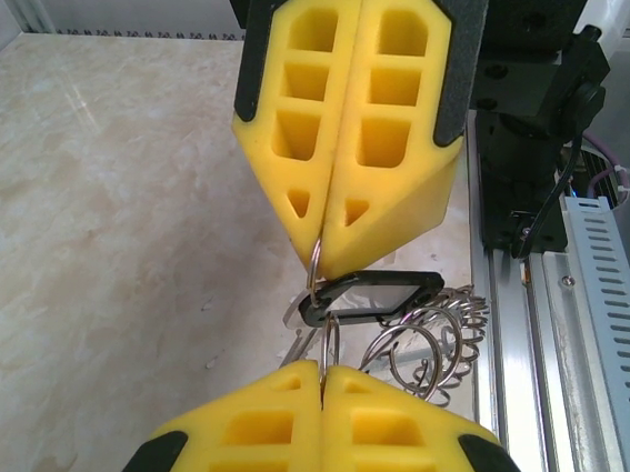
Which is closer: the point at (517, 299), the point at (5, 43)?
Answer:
Depth-wise, of the point at (517, 299) and the point at (5, 43), the nearer is the point at (517, 299).
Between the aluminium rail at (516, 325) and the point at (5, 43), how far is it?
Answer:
The direct distance between the point at (5, 43) and the aluminium rail at (516, 325) works out to 85.3 centimetres.
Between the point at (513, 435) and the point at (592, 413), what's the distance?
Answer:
From the point at (513, 435) to the point at (592, 413) it is 5.8 centimetres.
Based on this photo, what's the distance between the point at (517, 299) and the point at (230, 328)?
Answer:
The direct distance between the point at (517, 299) and the point at (230, 328) works out to 23.4 centimetres.
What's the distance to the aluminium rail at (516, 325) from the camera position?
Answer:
From the lens, the aluminium rail at (516, 325) is about 33.8 centimetres away.
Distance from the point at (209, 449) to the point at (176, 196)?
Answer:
A straight line from the point at (176, 196) to the point at (209, 449) would be 41.7 centimetres long.
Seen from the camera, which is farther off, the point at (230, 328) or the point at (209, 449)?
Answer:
Of the pair the point at (230, 328) and the point at (209, 449), the one farther out is the point at (230, 328).
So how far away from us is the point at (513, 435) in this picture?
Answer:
The point at (513, 435) has a depth from the camera of 29.0 centimetres.
